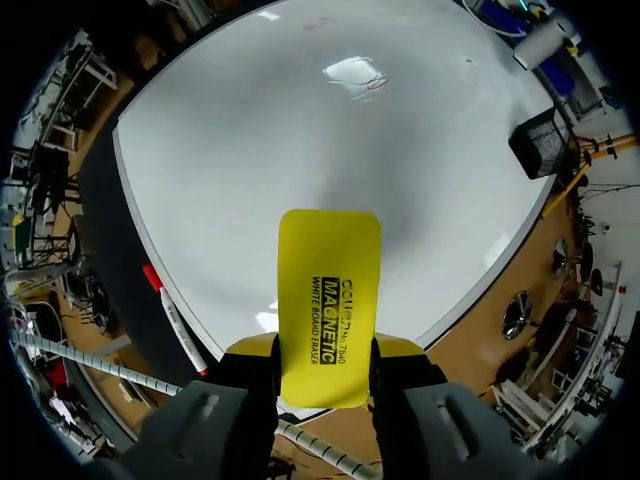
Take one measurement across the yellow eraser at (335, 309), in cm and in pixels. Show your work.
Physical size ≈ 4.4 cm
Edges: (278, 309), (376, 309)
Size in pixels = 376 - 278 = 98 px
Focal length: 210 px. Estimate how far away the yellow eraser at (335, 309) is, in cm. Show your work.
Depth = focal length · physical size / size in pixels = 210 · 4.4 / 98 = 9.4 cm
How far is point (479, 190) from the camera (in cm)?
19.3
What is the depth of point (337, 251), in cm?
9.1
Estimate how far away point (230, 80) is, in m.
0.192
